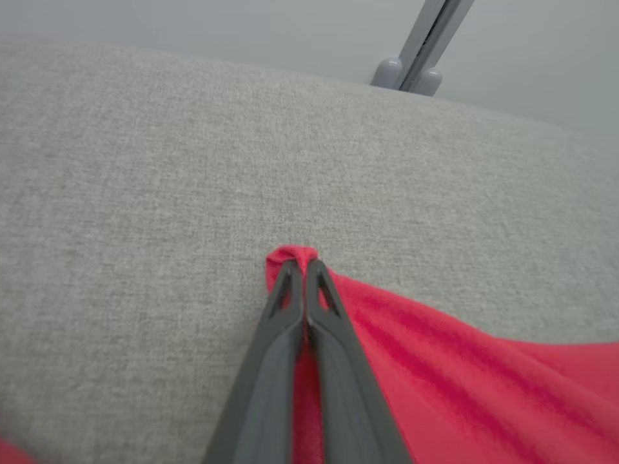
the depth at pixel x=614, y=298? Give it in centimetres.
Approx. 14.0 centimeters.

the depth at pixel x=558, y=314? Give it in centimetres.
Approx. 12.6 centimeters.

the depth at pixel x=29, y=396? Give it in centimetres.
Approx. 7.3 centimeters.

the depth at pixel x=420, y=157? Give it in centimetres.
Approx. 16.9 centimeters.

